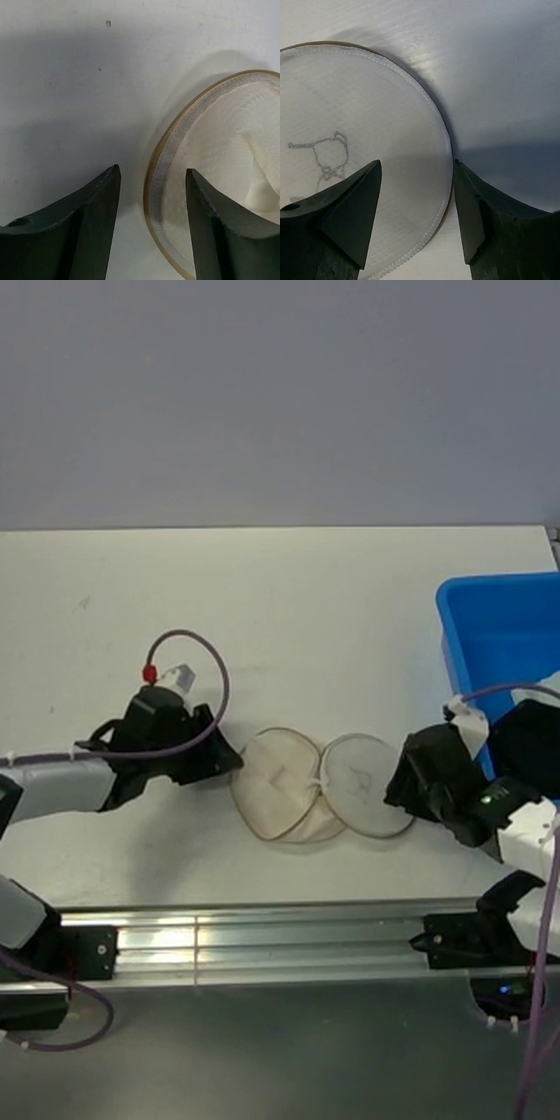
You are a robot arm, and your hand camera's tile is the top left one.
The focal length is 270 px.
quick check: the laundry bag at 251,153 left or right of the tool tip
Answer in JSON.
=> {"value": "right"}
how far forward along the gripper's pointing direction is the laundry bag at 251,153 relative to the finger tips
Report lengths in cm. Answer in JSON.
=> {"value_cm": 4.1}
